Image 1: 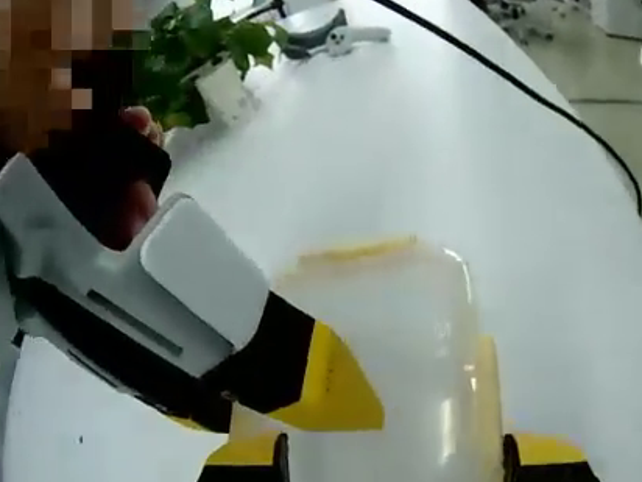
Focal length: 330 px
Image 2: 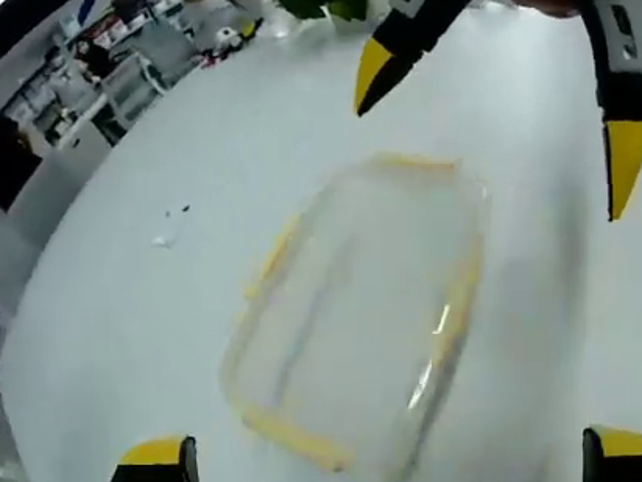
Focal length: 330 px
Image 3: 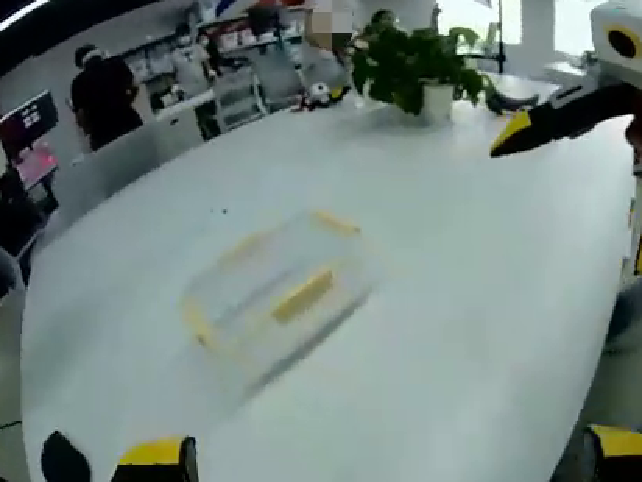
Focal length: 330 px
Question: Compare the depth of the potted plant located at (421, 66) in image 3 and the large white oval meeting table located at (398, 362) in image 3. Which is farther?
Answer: The potted plant

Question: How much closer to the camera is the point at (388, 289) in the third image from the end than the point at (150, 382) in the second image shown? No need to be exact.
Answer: 5 cm

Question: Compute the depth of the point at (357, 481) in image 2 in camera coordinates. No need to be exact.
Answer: 17 cm

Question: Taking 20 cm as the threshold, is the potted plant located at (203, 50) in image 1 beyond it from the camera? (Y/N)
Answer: Y

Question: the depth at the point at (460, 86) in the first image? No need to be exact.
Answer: 37 cm

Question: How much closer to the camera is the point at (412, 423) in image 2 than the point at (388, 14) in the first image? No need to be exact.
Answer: 58 cm

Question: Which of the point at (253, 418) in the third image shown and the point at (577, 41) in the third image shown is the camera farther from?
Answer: The point at (577, 41) in the third image shown

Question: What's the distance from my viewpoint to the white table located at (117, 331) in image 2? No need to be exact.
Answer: 33 cm

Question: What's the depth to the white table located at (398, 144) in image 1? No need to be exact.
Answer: 33 cm

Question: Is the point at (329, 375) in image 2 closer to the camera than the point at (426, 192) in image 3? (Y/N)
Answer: Y

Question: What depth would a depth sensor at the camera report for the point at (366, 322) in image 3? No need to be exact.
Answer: 32 cm

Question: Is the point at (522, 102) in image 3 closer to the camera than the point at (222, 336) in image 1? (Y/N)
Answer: N

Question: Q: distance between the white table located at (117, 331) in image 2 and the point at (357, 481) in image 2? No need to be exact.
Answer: 32 cm

